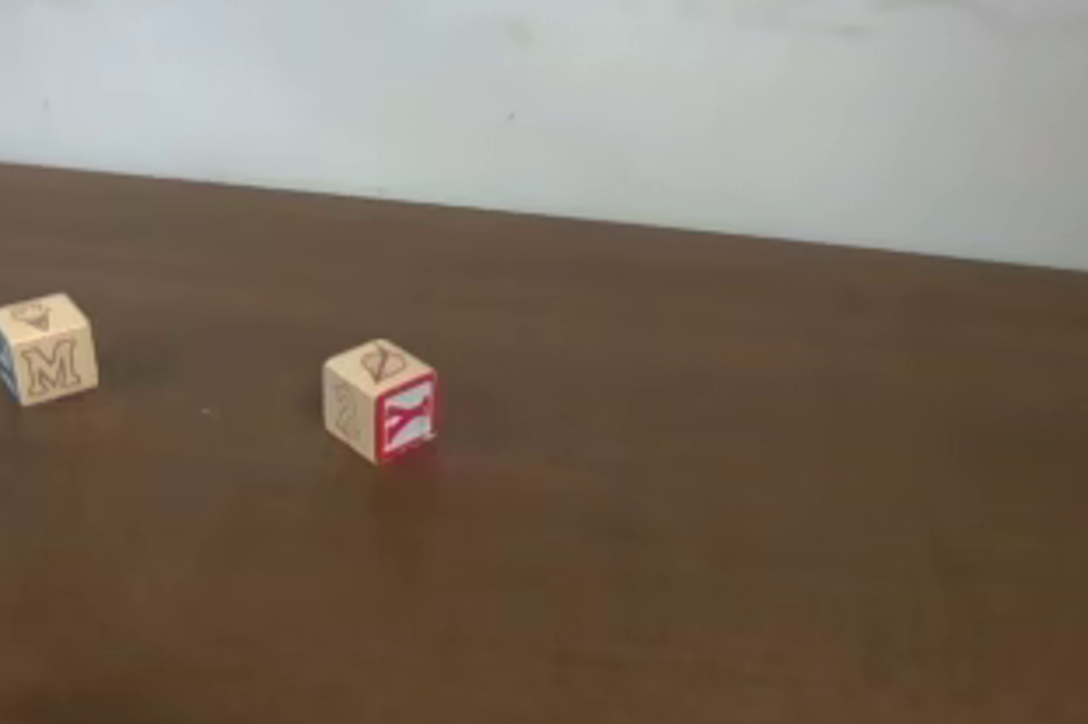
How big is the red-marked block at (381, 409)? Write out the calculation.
Actual span ≈ 4.6 cm
Opposite edges: (381, 341), (381, 463)
Apparent span = 463 - 341 = 122 px
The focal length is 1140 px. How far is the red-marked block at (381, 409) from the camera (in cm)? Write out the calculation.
Depth = focal length · actual span / apparent span = 1140 · 4.6 / 122 = 43.0 cm
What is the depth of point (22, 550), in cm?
36.6
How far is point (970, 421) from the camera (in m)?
0.47
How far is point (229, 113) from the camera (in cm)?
63.0
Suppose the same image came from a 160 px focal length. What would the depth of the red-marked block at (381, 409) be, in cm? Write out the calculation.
Depth = focal length · actual span / apparent span = 160 · 4.6 / 122 = 6.0 cm
